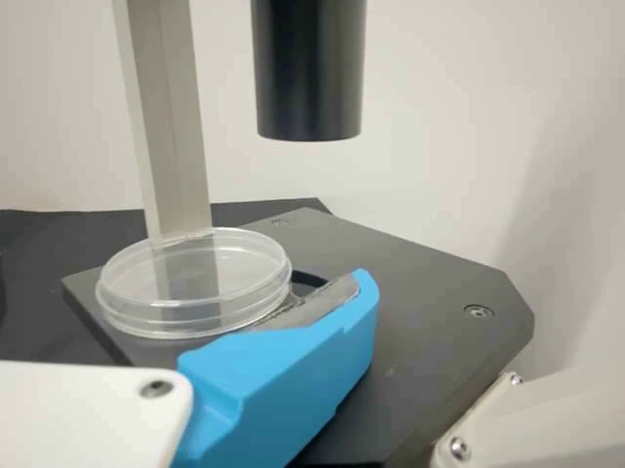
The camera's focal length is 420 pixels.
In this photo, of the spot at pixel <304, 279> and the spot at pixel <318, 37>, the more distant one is the spot at pixel <304, 279>.
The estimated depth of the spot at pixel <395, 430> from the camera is 12.8 centimetres.
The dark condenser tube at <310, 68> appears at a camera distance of 16.1 centimetres.
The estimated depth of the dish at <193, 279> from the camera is 21.0 centimetres.
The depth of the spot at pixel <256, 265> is 21.9 centimetres.
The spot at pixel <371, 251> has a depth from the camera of 25.7 centimetres.
